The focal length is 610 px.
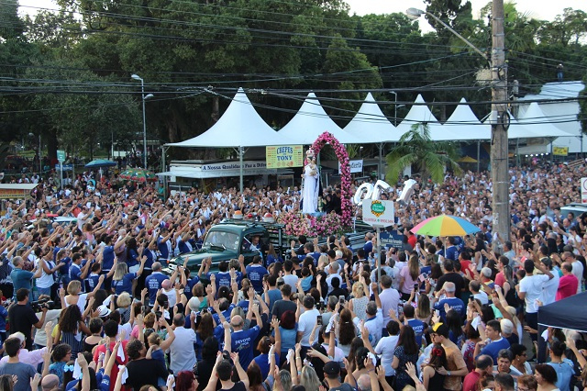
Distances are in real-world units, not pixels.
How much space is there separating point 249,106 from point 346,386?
26939 millimetres

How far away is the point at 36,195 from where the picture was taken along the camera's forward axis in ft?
91.4

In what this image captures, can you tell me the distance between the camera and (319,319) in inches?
293

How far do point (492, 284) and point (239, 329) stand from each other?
440cm

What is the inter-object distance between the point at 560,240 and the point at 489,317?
762 cm

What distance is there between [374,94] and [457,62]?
8.88 meters

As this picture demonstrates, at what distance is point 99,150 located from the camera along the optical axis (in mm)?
68125

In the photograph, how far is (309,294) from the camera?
8.20m

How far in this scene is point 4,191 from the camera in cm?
1994

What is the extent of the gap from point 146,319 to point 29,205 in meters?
19.9

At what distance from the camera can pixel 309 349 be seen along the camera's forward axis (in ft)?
23.0

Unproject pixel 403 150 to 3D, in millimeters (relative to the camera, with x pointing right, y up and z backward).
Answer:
(5529, 2244, -30875)

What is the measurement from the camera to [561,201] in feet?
67.7

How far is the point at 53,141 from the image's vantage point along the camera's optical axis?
46594 millimetres

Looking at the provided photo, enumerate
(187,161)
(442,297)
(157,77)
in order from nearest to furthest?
(442,297) → (187,161) → (157,77)

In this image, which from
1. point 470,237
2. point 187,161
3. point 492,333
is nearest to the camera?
point 492,333

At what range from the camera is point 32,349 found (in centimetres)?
880

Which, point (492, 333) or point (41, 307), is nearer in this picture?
point (492, 333)

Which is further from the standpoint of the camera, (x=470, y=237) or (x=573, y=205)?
(x=573, y=205)

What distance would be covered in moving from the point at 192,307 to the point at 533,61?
201 feet

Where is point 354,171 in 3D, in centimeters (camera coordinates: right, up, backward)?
(310, 124, -3111)

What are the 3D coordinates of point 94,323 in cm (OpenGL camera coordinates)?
(-233, -149, -714)

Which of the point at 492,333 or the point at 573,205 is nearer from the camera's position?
the point at 492,333
